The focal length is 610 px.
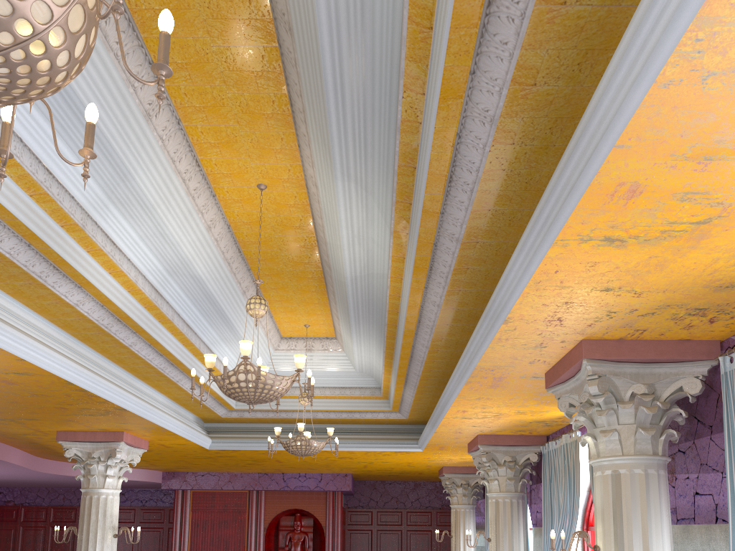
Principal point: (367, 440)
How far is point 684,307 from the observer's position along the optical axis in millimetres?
4033

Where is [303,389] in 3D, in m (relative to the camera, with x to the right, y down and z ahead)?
(-1.14, -0.91, 10.87)

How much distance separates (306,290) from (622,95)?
250 inches

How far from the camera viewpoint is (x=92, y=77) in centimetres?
387

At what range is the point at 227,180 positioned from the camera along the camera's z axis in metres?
5.64

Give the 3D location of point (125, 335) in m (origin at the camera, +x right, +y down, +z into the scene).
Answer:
(-2.63, -1.15, 6.68)

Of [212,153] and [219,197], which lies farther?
[219,197]

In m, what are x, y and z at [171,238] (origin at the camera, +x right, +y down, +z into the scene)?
(-1.83, -1.89, 5.74)

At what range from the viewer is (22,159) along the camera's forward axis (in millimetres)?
4028

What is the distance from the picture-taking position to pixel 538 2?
2.37 metres

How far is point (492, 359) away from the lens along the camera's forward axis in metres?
5.29

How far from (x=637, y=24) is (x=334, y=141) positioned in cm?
270

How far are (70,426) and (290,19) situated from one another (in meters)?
7.10

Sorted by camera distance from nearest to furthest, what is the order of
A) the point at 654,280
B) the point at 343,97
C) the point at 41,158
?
the point at 654,280 < the point at 343,97 < the point at 41,158

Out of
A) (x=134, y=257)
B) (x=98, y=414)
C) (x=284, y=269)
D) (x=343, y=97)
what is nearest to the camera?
(x=343, y=97)

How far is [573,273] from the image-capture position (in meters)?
3.52

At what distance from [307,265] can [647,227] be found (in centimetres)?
503

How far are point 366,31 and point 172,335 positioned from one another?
4.85 meters

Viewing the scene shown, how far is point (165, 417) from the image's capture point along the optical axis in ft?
29.1

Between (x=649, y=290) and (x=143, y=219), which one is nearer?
(x=649, y=290)

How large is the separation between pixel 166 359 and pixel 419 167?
487cm

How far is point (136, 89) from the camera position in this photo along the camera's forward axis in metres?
4.24

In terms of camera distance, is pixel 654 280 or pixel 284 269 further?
pixel 284 269
